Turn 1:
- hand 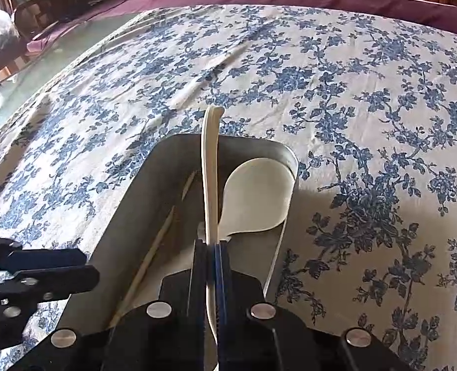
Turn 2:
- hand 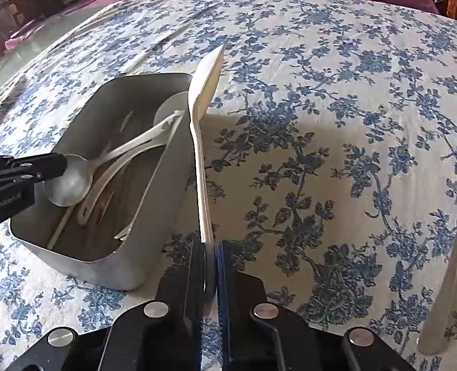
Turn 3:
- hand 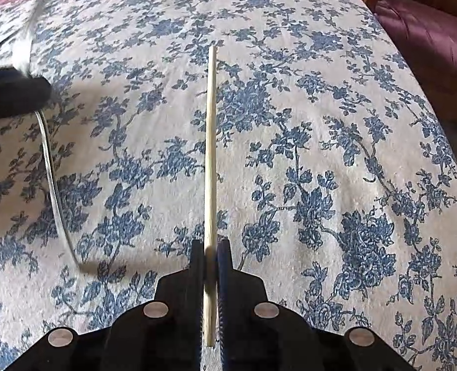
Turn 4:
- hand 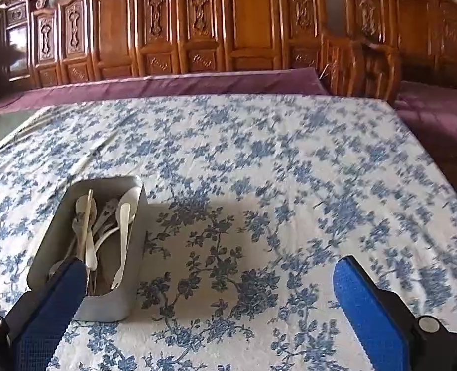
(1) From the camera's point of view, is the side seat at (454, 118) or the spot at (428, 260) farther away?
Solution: The side seat at (454, 118)
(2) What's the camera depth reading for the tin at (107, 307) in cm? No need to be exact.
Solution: 28 cm
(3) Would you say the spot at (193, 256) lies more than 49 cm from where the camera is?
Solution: No
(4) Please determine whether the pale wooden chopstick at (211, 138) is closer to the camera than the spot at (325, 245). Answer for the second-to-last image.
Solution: Yes
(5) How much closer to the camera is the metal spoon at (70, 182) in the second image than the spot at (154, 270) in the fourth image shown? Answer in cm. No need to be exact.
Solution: 13 cm
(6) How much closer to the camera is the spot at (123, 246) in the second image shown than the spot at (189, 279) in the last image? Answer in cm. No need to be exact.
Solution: 17 cm
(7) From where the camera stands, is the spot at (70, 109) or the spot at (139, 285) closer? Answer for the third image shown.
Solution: The spot at (139, 285)
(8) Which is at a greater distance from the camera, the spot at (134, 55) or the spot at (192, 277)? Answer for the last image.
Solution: The spot at (134, 55)
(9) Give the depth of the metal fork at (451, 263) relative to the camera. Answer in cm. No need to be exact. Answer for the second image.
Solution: 19 cm
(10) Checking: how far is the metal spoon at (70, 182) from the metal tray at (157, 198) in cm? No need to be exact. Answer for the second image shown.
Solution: 8 cm
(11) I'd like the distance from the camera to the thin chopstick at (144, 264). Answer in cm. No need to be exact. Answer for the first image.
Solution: 24 cm
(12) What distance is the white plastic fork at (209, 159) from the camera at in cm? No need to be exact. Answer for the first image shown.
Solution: 13 cm
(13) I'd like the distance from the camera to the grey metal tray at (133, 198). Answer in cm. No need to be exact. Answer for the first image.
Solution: 23 cm
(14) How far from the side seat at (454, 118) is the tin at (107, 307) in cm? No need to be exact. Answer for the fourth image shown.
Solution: 117 cm
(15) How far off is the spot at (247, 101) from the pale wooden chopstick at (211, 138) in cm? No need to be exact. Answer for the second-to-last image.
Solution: 15 cm
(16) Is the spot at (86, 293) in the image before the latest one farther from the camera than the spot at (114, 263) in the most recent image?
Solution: No
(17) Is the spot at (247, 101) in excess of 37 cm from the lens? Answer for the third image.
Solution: No
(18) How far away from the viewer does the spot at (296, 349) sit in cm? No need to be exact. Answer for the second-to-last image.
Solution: 7 cm
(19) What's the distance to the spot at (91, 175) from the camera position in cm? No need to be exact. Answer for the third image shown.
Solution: 23 cm
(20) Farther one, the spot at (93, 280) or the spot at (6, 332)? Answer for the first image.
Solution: The spot at (93, 280)
